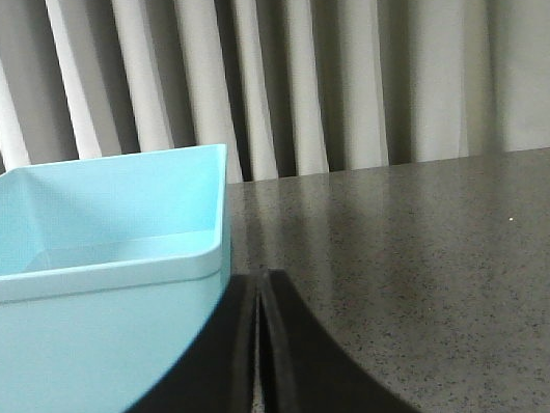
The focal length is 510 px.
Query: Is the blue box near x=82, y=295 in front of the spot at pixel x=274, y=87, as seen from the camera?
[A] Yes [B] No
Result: A
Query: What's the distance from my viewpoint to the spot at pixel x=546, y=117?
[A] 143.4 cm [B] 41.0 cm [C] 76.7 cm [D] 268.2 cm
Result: C
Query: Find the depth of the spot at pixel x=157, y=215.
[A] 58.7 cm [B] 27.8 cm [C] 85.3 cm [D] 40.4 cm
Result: A
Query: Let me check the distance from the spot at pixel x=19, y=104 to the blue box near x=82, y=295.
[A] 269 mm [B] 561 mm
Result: B
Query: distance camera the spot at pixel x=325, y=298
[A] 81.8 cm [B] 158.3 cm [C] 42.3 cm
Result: C
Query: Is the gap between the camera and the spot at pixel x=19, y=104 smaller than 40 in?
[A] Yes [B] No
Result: A
